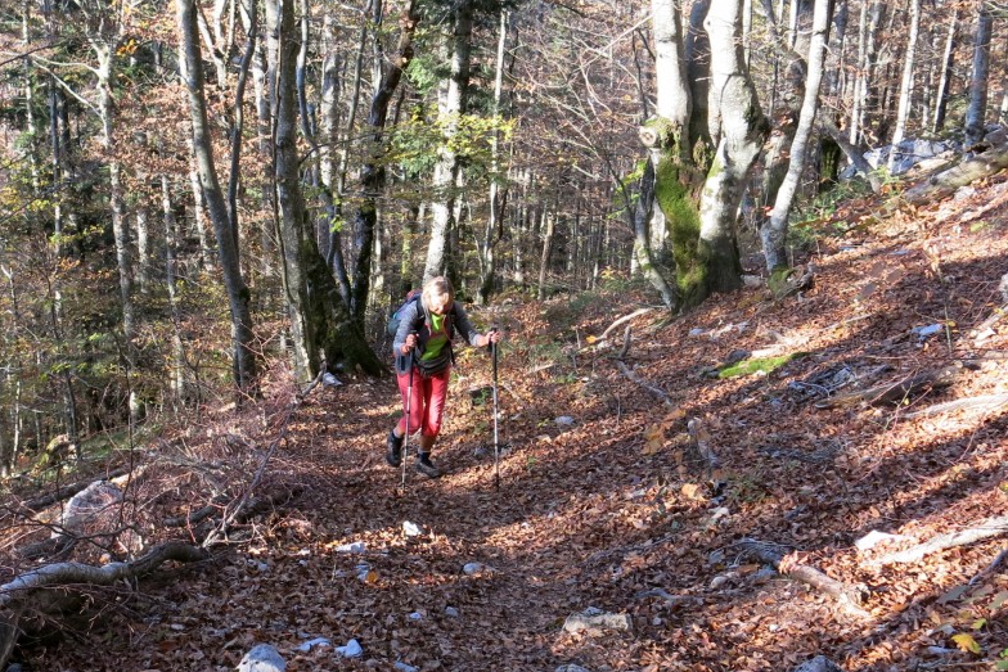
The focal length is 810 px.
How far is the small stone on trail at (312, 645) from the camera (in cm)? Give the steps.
Endpoints: (294, 649), (330, 639)
Real size ~ 21.7 cm
Size in pixels = sqrt((330 - 294)**2 + (649 - 639)**2) = 37 px
Depth = focal length * real size / size in pixels = 810 * 21.7 / 37 = 475.1 cm
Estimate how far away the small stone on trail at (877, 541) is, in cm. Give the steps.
Endpoints: (857, 550), (903, 535)
Real size ~ 32.3 cm
Size in pixels = sqrt((903 - 857)**2 + (550 - 535)**2) = 48 px
Depth = focal length * real size / size in pixels = 810 * 32.3 / 48 = 545.1 cm
